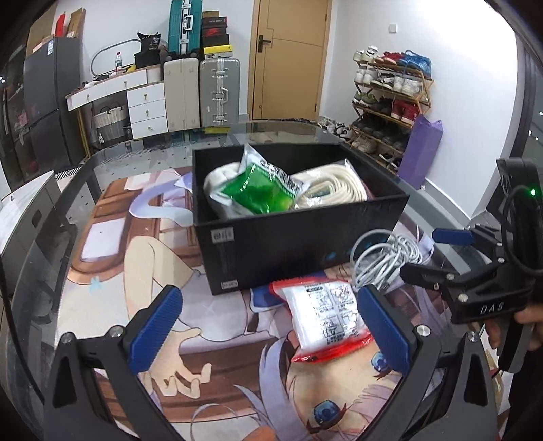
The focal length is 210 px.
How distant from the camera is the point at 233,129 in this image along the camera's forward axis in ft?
1.854

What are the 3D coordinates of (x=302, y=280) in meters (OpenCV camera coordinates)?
(0.024, 0.042, 0.155)

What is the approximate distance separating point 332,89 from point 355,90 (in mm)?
437

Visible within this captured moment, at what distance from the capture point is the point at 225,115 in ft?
5.433

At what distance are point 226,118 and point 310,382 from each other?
1.945 metres

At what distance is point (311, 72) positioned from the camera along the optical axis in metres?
2.004

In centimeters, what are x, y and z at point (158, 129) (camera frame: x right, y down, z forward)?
(-101.1, -86.7, 154.9)

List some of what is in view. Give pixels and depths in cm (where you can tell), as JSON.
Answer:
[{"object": "shoe rack", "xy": [390, 98], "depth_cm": 126.1}, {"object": "green packet", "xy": [258, 191], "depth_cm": 16.2}, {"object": "red-edged white packet", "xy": [328, 314], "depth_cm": 12.6}, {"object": "black box", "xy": [272, 247], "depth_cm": 13.9}, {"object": "bagged cream rope", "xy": [331, 190]}]

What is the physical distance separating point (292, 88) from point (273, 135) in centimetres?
206.2

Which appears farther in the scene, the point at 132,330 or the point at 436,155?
the point at 436,155

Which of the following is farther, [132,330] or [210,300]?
[210,300]

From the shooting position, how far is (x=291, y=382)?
4.29 inches

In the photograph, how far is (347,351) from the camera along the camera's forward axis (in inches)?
4.60

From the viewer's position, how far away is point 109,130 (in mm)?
1356

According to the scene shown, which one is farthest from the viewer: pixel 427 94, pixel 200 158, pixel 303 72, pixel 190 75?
pixel 303 72

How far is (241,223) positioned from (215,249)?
2.4 centimetres

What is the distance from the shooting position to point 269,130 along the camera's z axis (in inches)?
23.71

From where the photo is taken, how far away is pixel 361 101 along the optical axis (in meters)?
1.419
